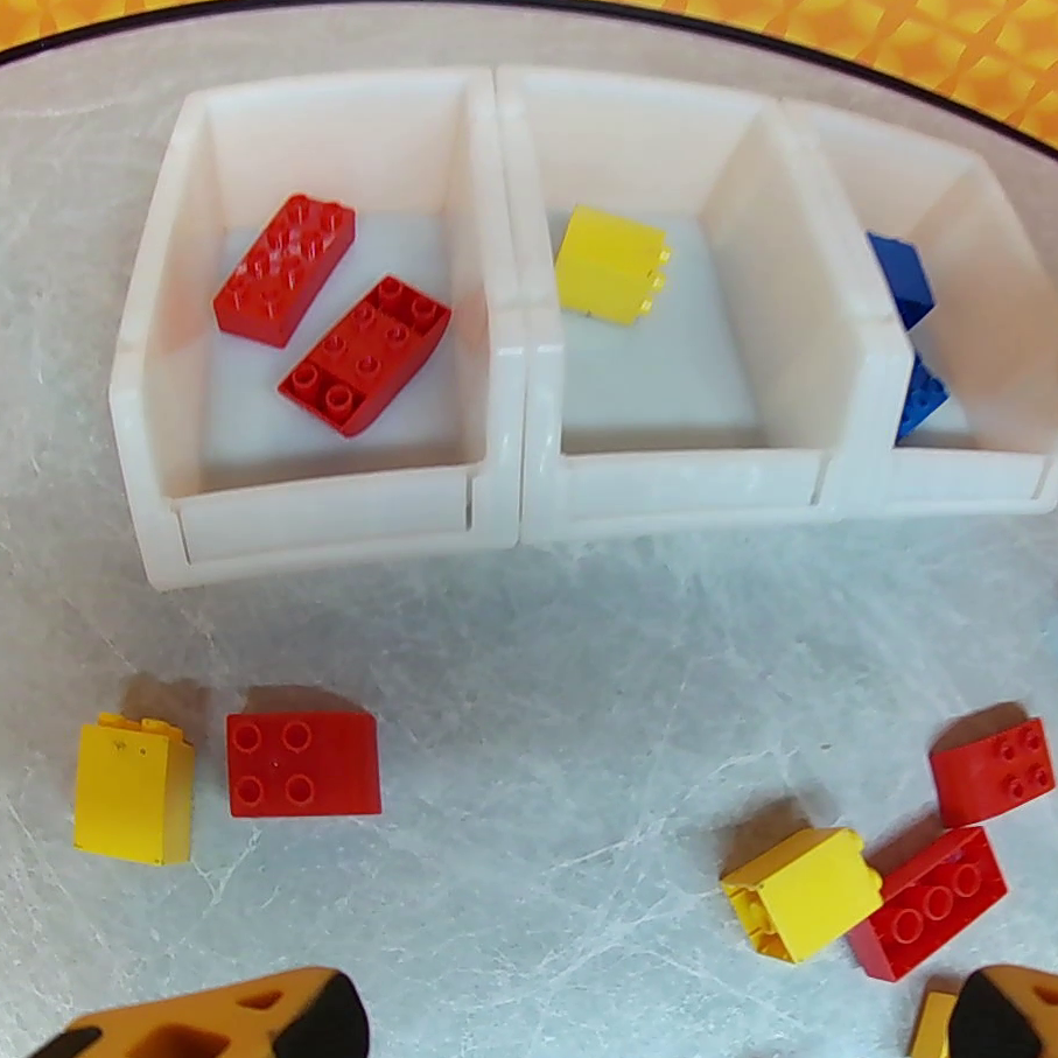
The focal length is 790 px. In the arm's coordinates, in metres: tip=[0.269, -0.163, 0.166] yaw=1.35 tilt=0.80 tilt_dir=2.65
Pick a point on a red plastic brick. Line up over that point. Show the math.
Red plastic brick: pixel (266, 296)
Spot straight below the gripper: (467, 895)
Error right in the picture ≈ -0.093 m
Error up in the picture ≈ 0.201 m
Picture right, in the arm's axes = (cos(yaw), sin(yaw)) = (cos(1.35), sin(1.35)) = (0.219, 0.976)
Picture up, in the arm's axes = (-sin(yaw), cos(yaw)) = (-0.976, 0.219)
Move = error right · picture right + error up · picture up = -0.093 · (0.219, 0.976) + 0.201 · (-0.976, 0.219) = (-0.217, -0.047) m
Target = tip + move = (0.269, -0.163) + (-0.217, -0.047) = (0.052, -0.210) m
Distance to move = √((-0.217)² + (-0.047)²) = 0.222 m
Lined up already (within 0.02 m)? 0.222 ≥ 0.02, so no
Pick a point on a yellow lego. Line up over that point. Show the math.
Yellow lego: pixel (132, 811)
Spot straight below the gripper: (467, 895)
Error right in the picture ≈ -0.106 m
Error up in the picture ≈ 0.017 m
Picture right, in the arm's axes = (cos(yaw), sin(yaw)) = (cos(1.35), sin(1.35)) = (0.219, 0.976)
Picture up, in the arm's axes = (-sin(yaw), cos(yaw)) = (-0.976, 0.219)
Move = error right · picture right + error up · picture up = -0.106 · (0.219, 0.976) + 0.017 · (-0.976, 0.219) = (-0.040, -0.100) m
Target = tip + move = (0.269, -0.163) + (-0.040, -0.100) = (0.229, -0.263) m
Distance to move = √((-0.040)² + (-0.100)²) = 0.108 m
Lined up already (within 0.02 m)? 0.108 ≥ 0.02, so no
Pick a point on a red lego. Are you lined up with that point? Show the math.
Red lego: pixel (391, 334)
Spot straight below the gripper: (467, 895)
Error right in the picture ≈ -0.042 m
Error up in the picture ≈ 0.188 m
Picture right, in the arm's axes = (cos(yaw), sin(yaw)) = (cos(1.35), sin(1.35)) = (0.219, 0.976)
Picture up, in the arm's axes = (-sin(yaw), cos(yaw)) = (-0.976, 0.219)
Move = error right · picture right + error up · picture up = -0.042 · (0.219, 0.976) + 0.188 · (-0.976, 0.219) = (-0.193, 0.000) m
Target = tip + move = (0.269, -0.163) + (-0.193, 0.000) = (0.076, -0.163) m
Distance to move = √((-0.193)² + 0.000²) = 0.193 m
Lined up (within 0.02 m)? 0.193 ≥ 0.02, so no
